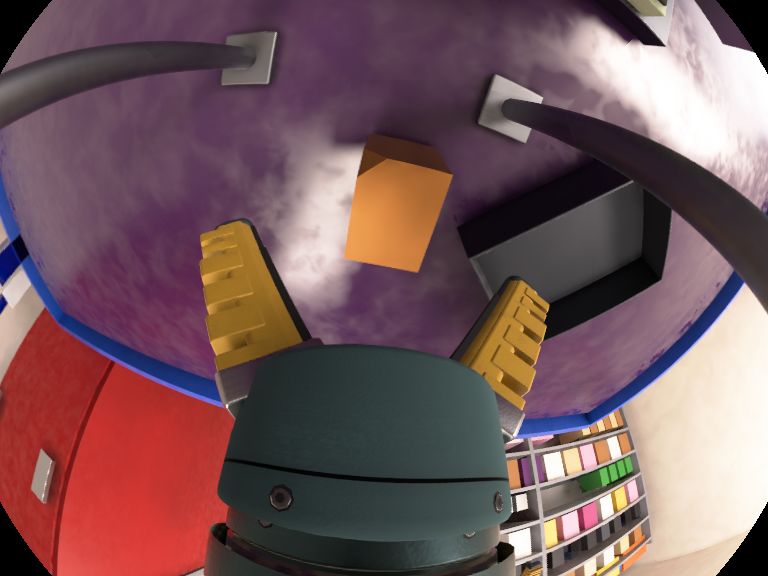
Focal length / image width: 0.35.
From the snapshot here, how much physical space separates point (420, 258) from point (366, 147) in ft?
0.25

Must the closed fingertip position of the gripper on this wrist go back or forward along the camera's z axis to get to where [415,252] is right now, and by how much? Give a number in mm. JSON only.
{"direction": "forward", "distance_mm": 48}

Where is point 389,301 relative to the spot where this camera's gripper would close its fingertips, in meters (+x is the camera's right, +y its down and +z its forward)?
(0.008, 0.022, 0.178)

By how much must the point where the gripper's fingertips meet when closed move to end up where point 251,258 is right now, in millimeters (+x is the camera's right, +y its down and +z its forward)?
(-43, -3, -37)

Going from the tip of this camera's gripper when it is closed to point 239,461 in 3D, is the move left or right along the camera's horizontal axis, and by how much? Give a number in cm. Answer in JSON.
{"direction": "left", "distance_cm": 2.3}

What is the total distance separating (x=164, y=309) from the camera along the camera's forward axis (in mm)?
331

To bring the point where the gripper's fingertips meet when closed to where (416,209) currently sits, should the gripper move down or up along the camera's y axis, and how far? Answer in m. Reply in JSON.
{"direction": "up", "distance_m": 0.038}

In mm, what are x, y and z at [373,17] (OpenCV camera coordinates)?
(-7, -186, 114)

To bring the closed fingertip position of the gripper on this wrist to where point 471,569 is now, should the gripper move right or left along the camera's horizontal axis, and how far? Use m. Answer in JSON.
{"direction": "right", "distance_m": 0.016}

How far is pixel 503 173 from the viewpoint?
0.19 m

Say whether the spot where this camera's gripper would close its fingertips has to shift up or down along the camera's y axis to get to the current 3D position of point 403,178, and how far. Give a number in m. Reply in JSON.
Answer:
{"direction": "up", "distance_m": 0.052}

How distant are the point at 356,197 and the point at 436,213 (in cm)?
4.7

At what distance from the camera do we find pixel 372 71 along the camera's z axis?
0.471 ft

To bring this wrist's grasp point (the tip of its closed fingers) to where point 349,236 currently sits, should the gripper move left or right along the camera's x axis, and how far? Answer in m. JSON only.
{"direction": "left", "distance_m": 0.020}

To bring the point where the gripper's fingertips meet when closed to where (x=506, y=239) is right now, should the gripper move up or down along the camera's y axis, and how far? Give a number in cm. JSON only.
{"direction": "up", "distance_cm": 2.9}

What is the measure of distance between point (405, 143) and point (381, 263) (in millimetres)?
89

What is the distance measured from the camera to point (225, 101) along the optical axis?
0.493ft

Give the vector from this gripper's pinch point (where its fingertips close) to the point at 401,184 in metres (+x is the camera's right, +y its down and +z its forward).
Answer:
(0.011, -0.049, 0.018)

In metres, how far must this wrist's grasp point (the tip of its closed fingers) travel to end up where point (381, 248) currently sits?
0.05

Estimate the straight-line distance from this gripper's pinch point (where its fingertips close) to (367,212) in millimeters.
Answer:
48
